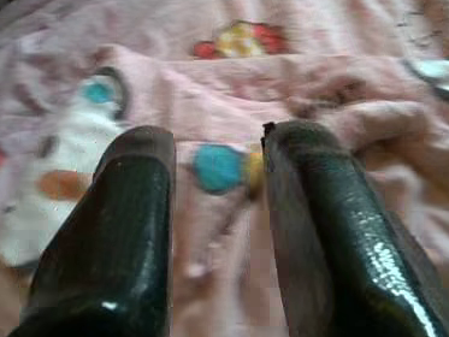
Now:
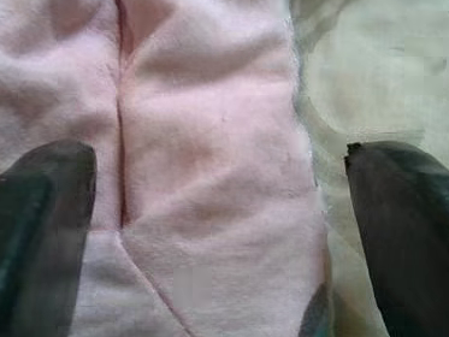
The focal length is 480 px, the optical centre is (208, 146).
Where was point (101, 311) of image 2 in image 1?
out of view
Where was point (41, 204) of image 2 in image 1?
on the gripper
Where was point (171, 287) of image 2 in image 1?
out of view
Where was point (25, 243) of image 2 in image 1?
on the gripper
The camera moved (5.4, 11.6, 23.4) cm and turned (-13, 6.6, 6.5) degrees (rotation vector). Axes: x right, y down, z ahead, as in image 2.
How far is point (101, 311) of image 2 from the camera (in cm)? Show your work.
In image 1: out of view, so can't triangulate
Estimated depth ≈ 8.9 cm
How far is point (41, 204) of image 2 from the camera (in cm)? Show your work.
In image 1: it moves with the camera, so can't triangulate
Estimated depth ≈ 7.2 cm
